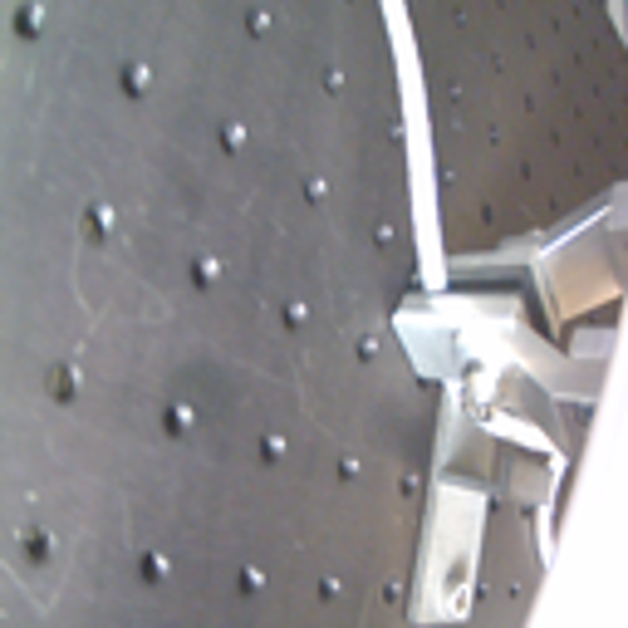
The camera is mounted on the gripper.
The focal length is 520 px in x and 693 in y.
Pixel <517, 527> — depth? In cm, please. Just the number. 18.6
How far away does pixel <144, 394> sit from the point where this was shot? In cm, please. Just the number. 10.3
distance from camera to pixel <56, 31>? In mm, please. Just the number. 92
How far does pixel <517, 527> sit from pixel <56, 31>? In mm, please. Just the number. 192
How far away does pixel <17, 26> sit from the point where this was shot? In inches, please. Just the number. 3.5
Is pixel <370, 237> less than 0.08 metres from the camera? no
